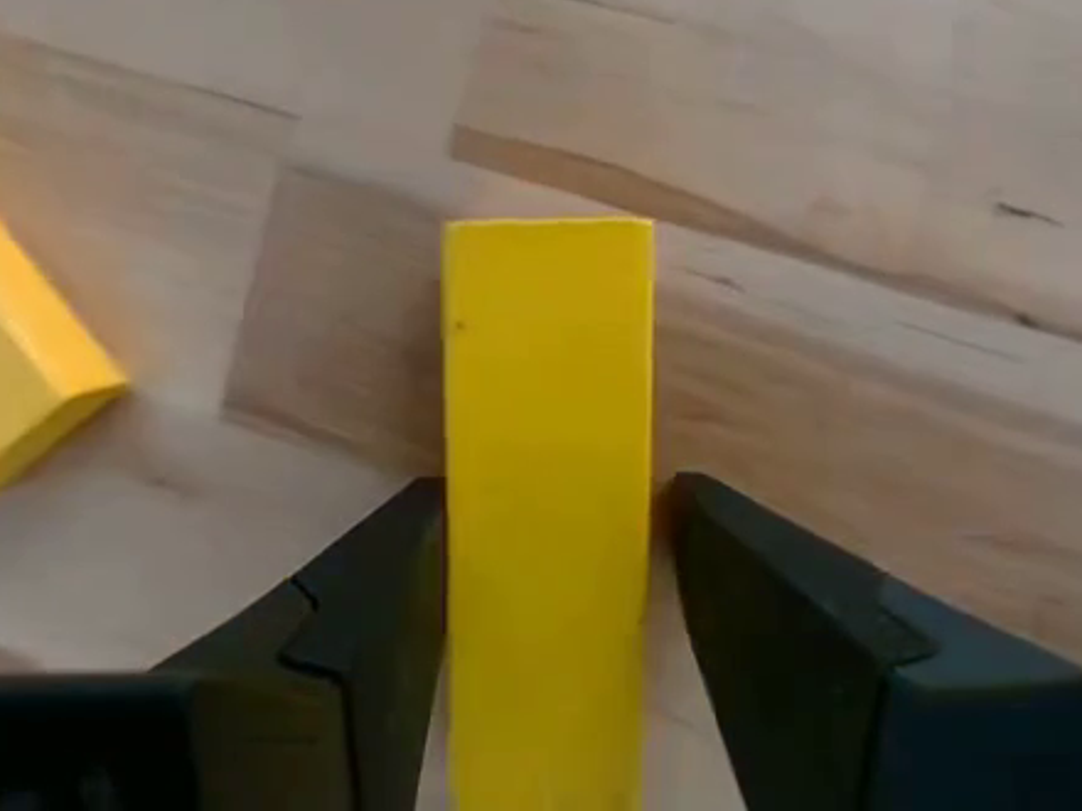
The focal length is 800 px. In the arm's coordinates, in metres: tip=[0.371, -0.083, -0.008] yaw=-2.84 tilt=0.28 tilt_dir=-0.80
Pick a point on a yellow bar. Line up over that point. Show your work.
Yellow bar: pixel (549, 492)
Going straight down, the gripper lands at: (571, 505)
Offset right in the picture ≈ -0.002 m
Offset up in the picture ≈ 0.006 m
Picture right, in the arm's axes = (cos(yaw), sin(yaw)) = (cos(-2.84), sin(-2.84)) = (-0.955, -0.297)
Picture up, in the arm's axes = (-sin(yaw), cos(yaw)) = (0.297, -0.955)
Move = offset right × picture right + offset up × picture up = -0.002 × (-0.955, -0.297) + 0.006 × (0.297, -0.955) = (0.004, -0.005) m
Target = tip + move = (0.371, -0.083) + (0.004, -0.005) = (0.375, -0.088) m
Distance to move = √(0.004² + (-0.005)²) = 0.006 m
Lined up before the move (within 0.02 m)? 0.006 < 0.02, so yes
